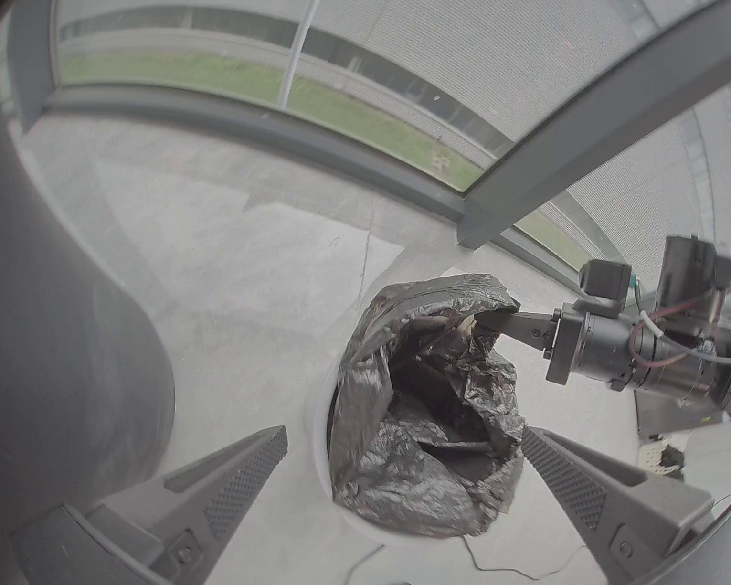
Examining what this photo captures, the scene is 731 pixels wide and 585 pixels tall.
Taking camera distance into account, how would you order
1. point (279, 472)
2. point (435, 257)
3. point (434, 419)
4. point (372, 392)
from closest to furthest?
point (372, 392), point (434, 419), point (279, 472), point (435, 257)

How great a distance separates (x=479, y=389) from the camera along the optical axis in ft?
0.77

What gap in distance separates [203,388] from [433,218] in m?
0.66

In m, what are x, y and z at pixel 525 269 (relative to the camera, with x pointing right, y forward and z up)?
(0.577, 0.787, 0.093)

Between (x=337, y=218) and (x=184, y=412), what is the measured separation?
465 mm

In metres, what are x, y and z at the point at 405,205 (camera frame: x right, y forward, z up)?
(0.104, 0.646, 0.236)

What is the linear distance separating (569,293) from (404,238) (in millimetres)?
881

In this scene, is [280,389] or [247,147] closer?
[280,389]

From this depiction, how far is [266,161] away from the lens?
0.53 m

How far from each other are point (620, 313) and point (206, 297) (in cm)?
53.0

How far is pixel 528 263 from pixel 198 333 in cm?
100.1

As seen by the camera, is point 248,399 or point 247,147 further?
point 247,147

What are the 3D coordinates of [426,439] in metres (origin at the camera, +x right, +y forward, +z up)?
(0.057, 0.215, -0.145)

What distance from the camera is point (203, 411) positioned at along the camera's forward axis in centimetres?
32.5

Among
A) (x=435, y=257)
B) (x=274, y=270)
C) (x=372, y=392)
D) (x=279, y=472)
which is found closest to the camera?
(x=372, y=392)

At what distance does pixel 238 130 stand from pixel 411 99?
1.317 feet

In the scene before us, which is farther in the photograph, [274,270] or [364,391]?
[274,270]

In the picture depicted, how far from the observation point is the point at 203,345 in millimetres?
361

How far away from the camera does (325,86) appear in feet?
1.54

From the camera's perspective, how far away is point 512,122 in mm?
458

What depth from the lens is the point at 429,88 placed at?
438mm

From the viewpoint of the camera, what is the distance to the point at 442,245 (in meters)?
0.65

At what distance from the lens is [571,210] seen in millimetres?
625
